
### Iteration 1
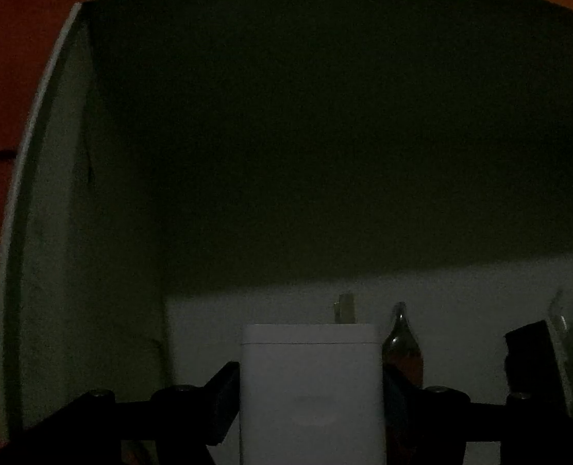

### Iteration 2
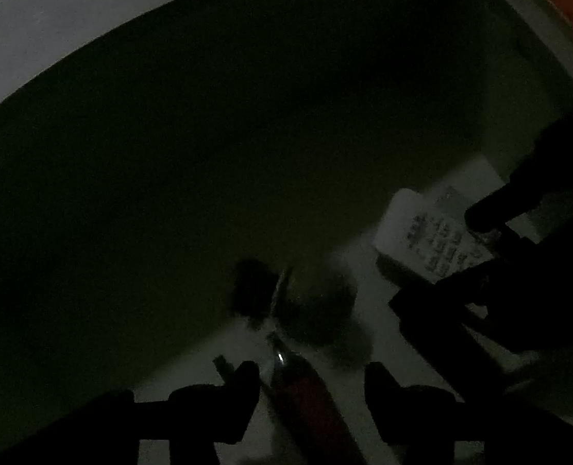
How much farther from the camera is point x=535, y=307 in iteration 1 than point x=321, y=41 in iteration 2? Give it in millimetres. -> 35 mm.

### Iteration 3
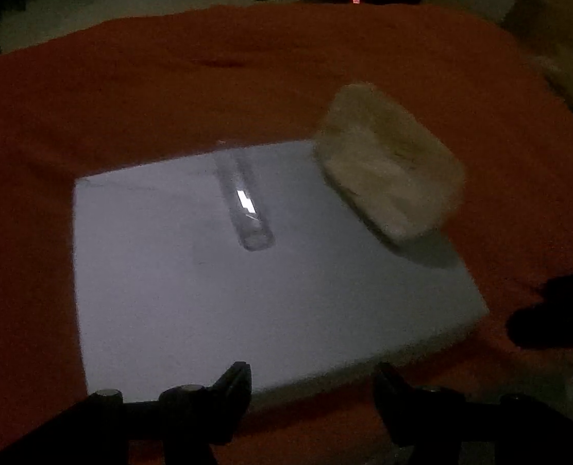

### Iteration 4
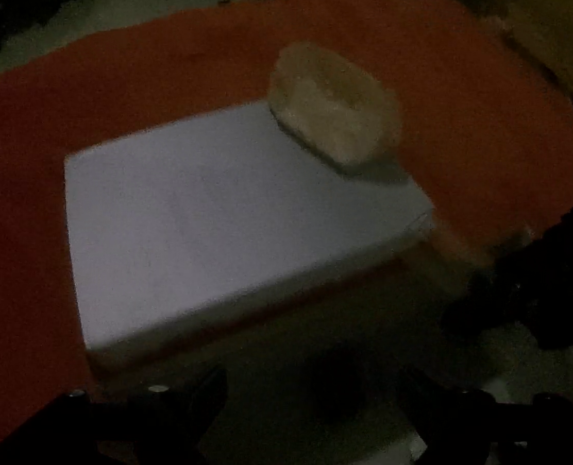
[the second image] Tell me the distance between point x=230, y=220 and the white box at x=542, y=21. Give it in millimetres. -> 219 mm.

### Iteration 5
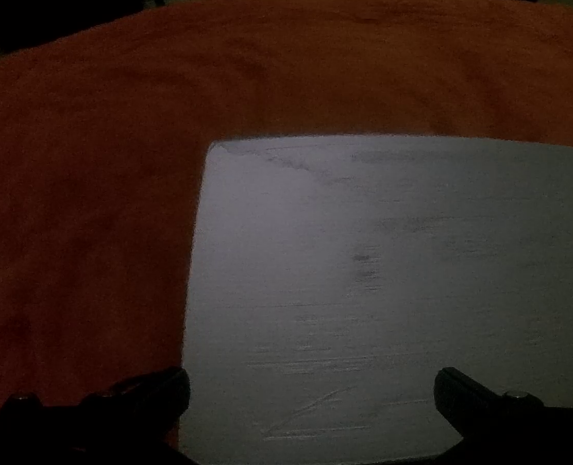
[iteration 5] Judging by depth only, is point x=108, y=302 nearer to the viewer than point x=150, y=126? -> Yes.
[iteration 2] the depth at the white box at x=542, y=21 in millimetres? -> 156 mm.
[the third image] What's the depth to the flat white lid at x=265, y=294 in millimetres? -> 330 mm.
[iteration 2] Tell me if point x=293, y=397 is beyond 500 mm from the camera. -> No.
